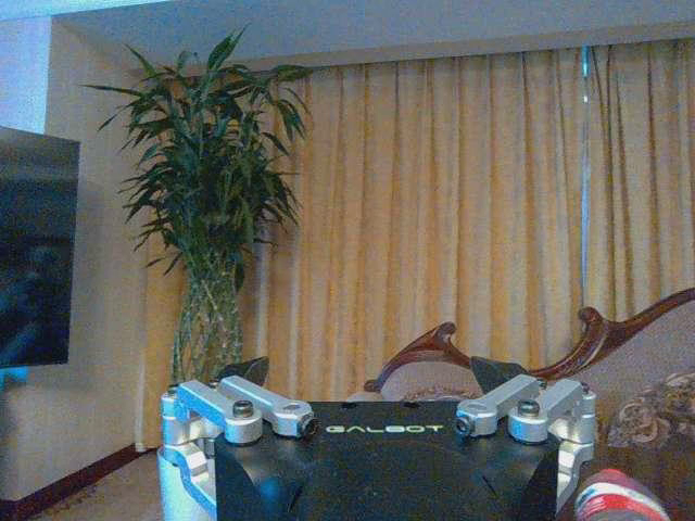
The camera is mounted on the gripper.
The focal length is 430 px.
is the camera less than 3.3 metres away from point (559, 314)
Yes
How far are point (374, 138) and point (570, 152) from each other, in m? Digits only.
1.05
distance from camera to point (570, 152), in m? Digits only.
2.23
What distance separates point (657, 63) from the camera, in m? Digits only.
2.21
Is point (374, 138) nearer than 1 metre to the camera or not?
No
